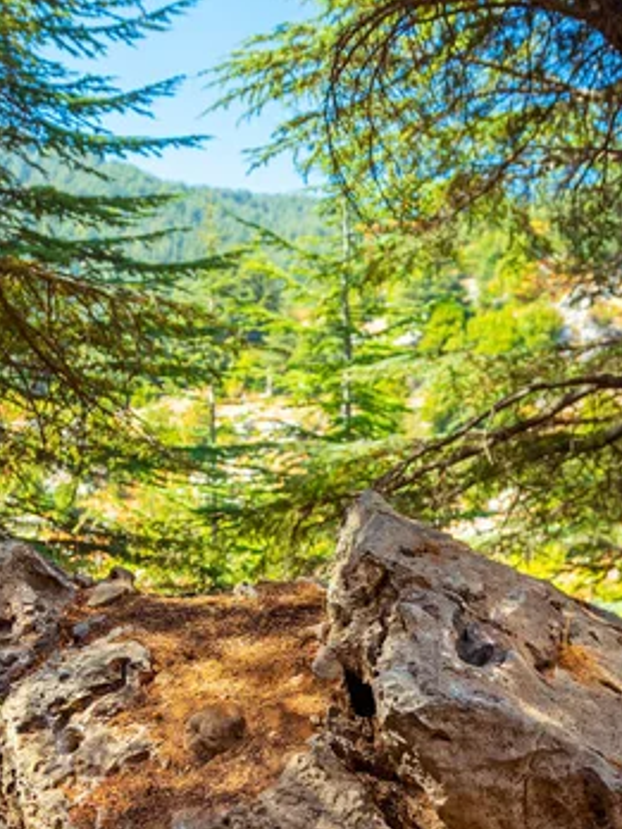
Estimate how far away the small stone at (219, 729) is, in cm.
266.4
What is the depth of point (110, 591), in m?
3.539
